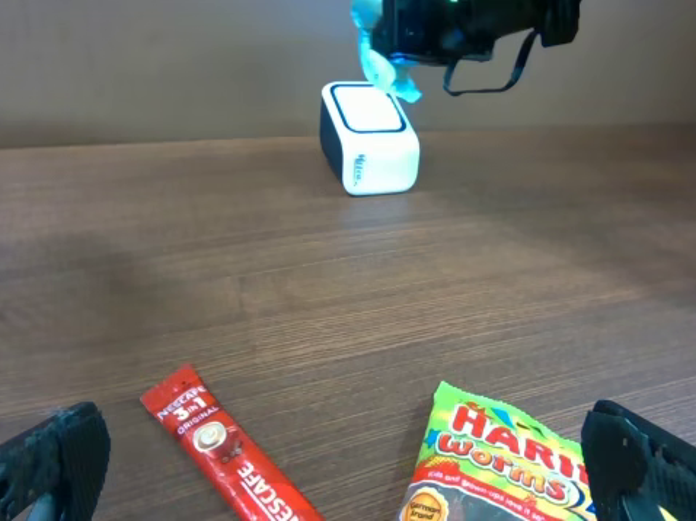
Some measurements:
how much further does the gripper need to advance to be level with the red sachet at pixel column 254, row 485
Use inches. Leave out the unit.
3.7

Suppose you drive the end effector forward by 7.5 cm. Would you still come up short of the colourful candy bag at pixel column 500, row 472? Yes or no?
Yes

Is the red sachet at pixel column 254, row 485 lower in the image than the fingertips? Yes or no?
Yes

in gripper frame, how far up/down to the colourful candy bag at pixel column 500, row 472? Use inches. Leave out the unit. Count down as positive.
5.1

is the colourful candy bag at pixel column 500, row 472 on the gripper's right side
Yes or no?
Yes

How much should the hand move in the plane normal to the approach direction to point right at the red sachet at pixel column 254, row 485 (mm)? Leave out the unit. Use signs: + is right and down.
-48, 136

